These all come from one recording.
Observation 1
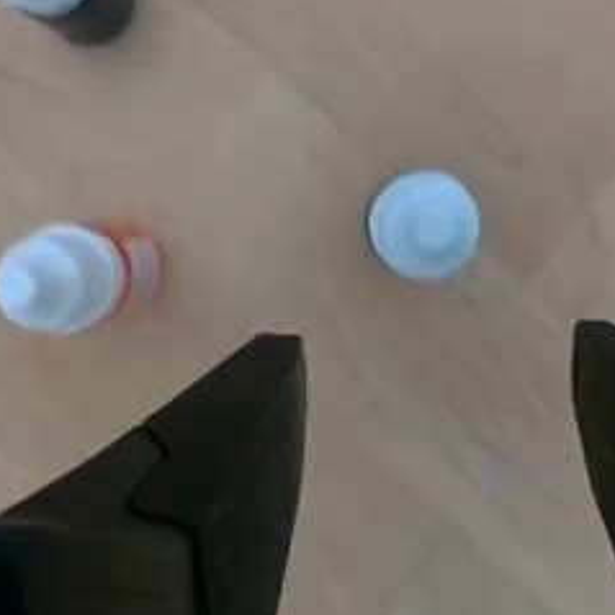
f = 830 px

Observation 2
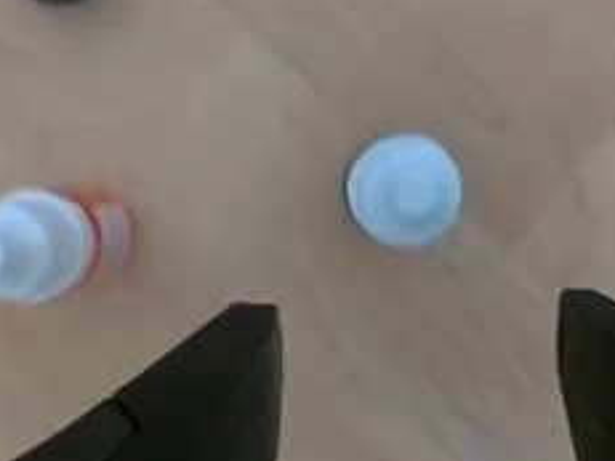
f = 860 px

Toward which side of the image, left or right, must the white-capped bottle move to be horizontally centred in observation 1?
left

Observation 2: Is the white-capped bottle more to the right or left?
right

